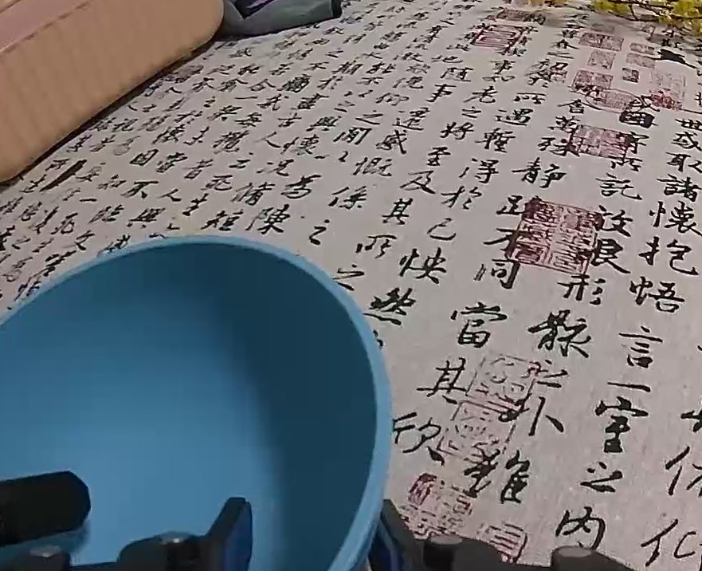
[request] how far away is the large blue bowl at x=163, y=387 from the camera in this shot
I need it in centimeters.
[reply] The camera is 18.3 centimeters from the large blue bowl at x=163, y=387.
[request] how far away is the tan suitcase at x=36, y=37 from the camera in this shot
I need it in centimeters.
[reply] The camera is 40.2 centimeters from the tan suitcase at x=36, y=37.
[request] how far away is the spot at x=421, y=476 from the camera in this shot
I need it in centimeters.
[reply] The camera is 19.4 centimeters from the spot at x=421, y=476.
